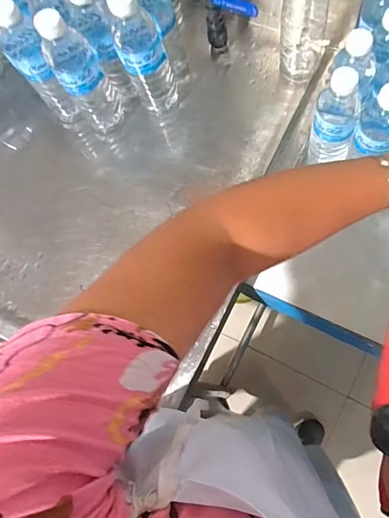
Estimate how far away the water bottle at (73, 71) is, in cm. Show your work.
Endpoints: (41, 9), (113, 130)
Actual span ≈ 18.6 cm
Span in pixels = √((113 - 41)² + (130 - 9)²) = 141 px
Focal length ≈ 420 px
Depth = focal length × actual span / span in pixels = 420 × 18.6 / 141 = 55.4 cm
